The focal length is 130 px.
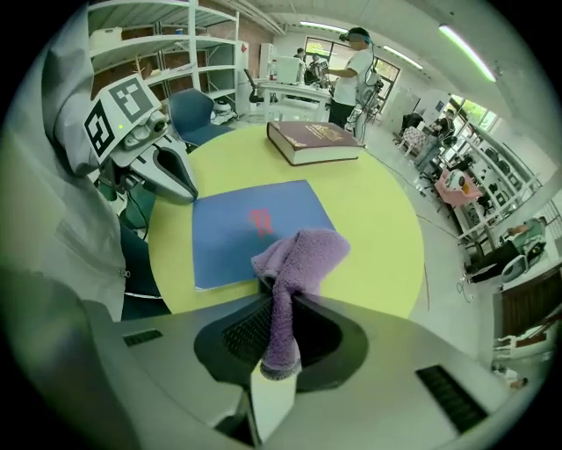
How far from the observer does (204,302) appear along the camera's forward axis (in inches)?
5.43

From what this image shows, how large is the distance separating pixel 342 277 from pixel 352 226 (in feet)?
0.312

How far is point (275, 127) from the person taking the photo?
10.97 inches

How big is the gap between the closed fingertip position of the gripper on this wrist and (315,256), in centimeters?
4.4

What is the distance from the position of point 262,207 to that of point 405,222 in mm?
327

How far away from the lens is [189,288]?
14.3 centimetres

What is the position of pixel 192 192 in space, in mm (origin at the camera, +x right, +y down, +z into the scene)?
(-148, -56, 186)

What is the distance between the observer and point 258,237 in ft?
0.618

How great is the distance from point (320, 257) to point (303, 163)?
0.250 metres

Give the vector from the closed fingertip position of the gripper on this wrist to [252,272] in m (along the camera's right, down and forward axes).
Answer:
(-0.034, 0.006, 0.059)

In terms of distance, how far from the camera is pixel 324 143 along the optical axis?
0.864ft

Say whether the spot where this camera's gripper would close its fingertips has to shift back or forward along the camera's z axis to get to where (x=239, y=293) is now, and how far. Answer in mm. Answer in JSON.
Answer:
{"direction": "forward", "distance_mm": 44}

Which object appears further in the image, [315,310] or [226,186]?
[226,186]

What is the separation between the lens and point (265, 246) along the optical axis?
183 millimetres

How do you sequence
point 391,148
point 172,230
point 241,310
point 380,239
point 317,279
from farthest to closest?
point 391,148 → point 380,239 → point 172,230 → point 317,279 → point 241,310

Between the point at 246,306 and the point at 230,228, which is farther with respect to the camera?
the point at 230,228

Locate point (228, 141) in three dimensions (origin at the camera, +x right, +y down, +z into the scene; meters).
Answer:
(-0.150, -0.230, 0.309)

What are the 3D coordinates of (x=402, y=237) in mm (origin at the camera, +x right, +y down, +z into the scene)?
(256, 24, 228)

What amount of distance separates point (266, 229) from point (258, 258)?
7.1 centimetres

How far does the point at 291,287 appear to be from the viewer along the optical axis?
100 mm

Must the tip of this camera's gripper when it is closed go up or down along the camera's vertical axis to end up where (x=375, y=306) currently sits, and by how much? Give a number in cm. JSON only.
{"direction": "down", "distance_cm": 6.8}

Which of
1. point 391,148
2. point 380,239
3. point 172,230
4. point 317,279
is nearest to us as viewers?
point 317,279

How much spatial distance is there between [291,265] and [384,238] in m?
0.218

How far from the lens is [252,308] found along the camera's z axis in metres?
0.075

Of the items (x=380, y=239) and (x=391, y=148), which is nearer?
(x=380, y=239)

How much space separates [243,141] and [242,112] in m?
2.980

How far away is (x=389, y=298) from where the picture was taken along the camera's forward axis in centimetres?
16.5
